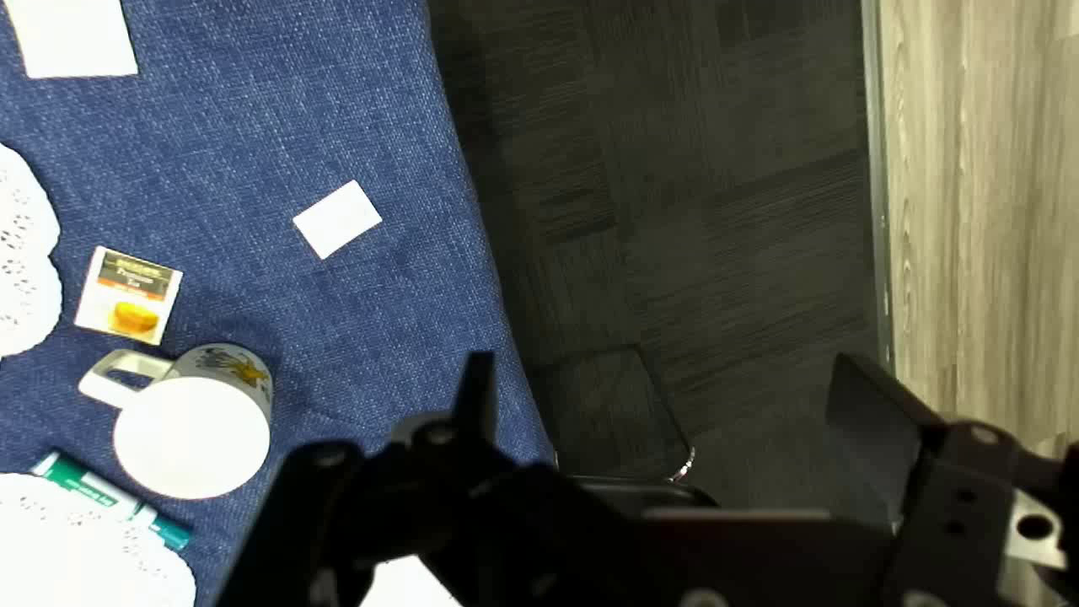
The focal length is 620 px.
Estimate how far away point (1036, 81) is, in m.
1.56
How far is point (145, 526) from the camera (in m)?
0.53
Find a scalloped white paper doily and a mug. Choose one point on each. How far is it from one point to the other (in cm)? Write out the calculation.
Scalloped white paper doily: pixel (28, 217), depth ~ 43.6 cm
Mug: pixel (192, 422), depth ~ 43.1 cm
Difference across the image ~ 18.6 cm
Depth difference = 43.6 - 43.1 = 0.5 cm
Distance = sqrt(difference across the image**2 + depth difference**2) = sqrt(18.6**2 + 0.5**2) = 18.6 cm
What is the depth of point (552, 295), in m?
1.42
